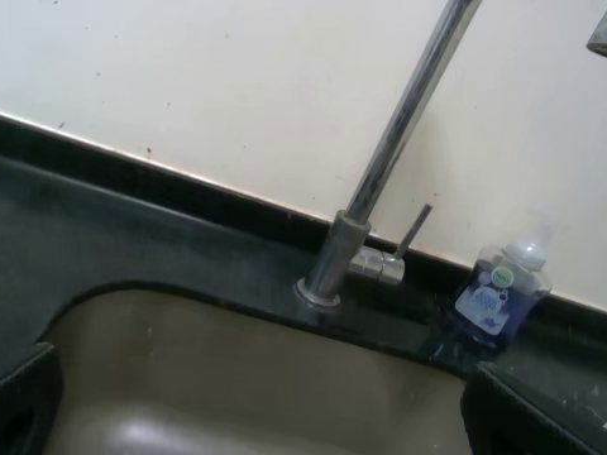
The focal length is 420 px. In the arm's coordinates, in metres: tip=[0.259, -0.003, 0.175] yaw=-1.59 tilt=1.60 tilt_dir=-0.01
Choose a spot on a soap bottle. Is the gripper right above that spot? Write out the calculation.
Soap bottle: at (507, 285)
Where the gripper would land: below the picture
Error right in the picture ≈ 0.294 m
Error up in the picture ≈ 0.297 m
Picture right, in the arm's axes = (cos(yaw), sin(yaw)) = (cos(-1.59), sin(-1.59)) = (-0.019, -1.000)
Picture up, in the arm's axes = (-sin(yaw), cos(yaw)) = (1.000, -0.019)
Move = error right * picture right + error up * picture up = 0.294 * (-0.019, -1.000) + 0.297 * (1.000, -0.019) = (0.291, -0.300) m
Target = tip + move = (0.259, -0.003) + (0.291, -0.300) = (0.550, -0.303) m
Length of the move = sqrt(0.291^2 + (-0.300)^2) = 0.418 m
Lined up (within 0.02 m)? 0.418 >= 0.02, so no
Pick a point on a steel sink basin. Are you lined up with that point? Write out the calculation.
Steel sink basin: at (197, 379)
Where the gripper would land: below the picture
Error right in the picture ≈ 0.005 m
Error up in the picture ≈ 0.224 m
Picture right, in the arm's axes = (cos(yaw), sin(yaw)) = (cos(-1.59), sin(-1.59)) = (-0.019, -1.000)
Picture up, in the arm's axes = (-sin(yaw), cos(yaw)) = (1.000, -0.019)
Move = error right * picture right + error up * picture up = 0.005 * (-0.019, -1.000) + 0.224 * (1.000, -0.019) = (0.224, -0.009) m
Target = tip + move = (0.259, -0.003) + (0.224, -0.009) = (0.483, -0.012) m
Length of the move = sqrt(0.224^2 + (-0.009)^2) = 0.224 m
Lined up (within 0.02 m)? 0.224 >= 0.02, so no
